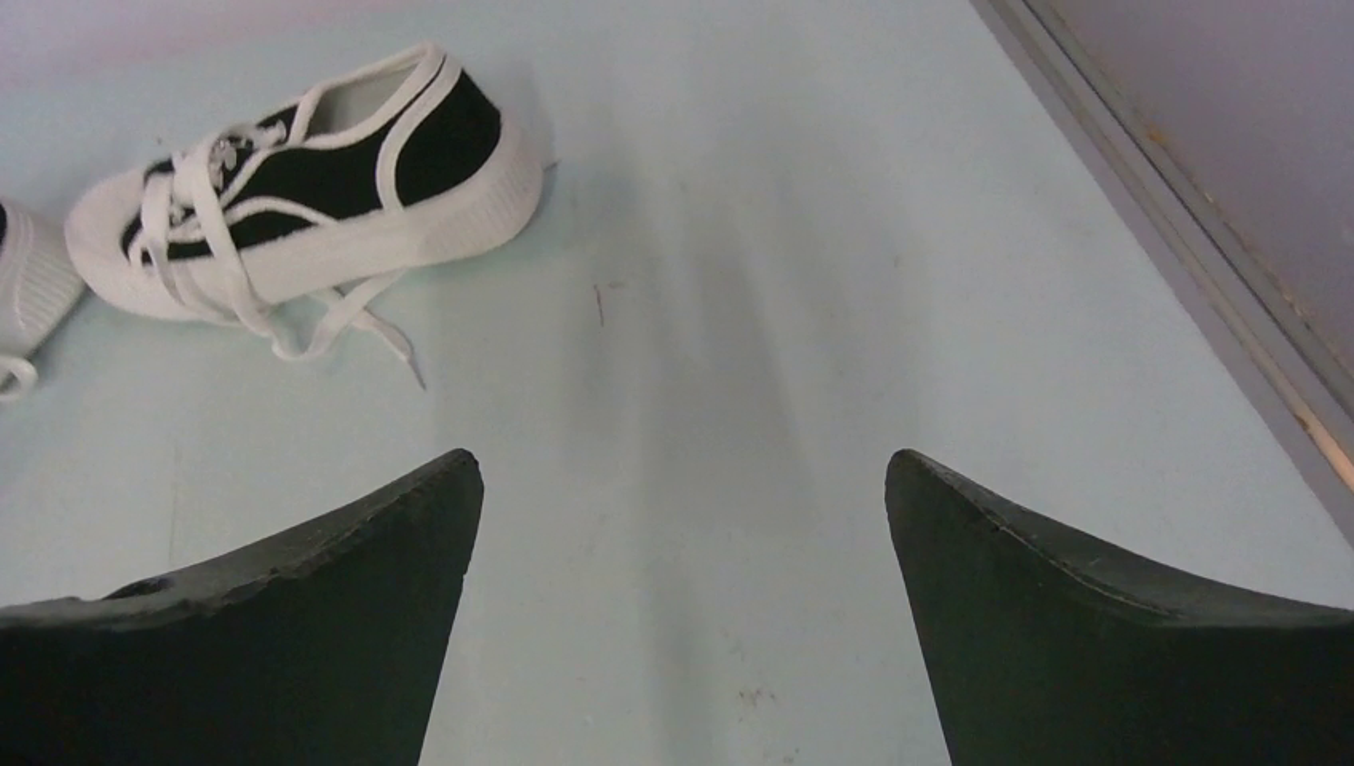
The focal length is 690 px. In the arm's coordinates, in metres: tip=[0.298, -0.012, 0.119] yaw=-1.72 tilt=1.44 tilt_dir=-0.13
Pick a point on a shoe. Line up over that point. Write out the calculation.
Shoe: pixel (374, 184)
Going straight down, the gripper lands at: (730, 602)
Offset right in the picture: about -0.147 m
Offset up in the picture: about 0.176 m
Picture right, in the arm's axes = (cos(yaw), sin(yaw)) = (cos(-1.72), sin(-1.72)) = (-0.149, -0.989)
Picture up, in the arm's axes = (-sin(yaw), cos(yaw)) = (0.989, -0.149)
Move = offset right * picture right + offset up * picture up = -0.147 * (-0.149, -0.989) + 0.176 * (0.989, -0.149) = (0.196, 0.119) m
Target = tip + move = (0.298, -0.012) + (0.196, 0.119) = (0.494, 0.107) m
Length of the move = sqrt(0.196^2 + 0.119^2) = 0.229 m
Lined up before the move (within 0.02 m)? 0.229 >= 0.02, so no
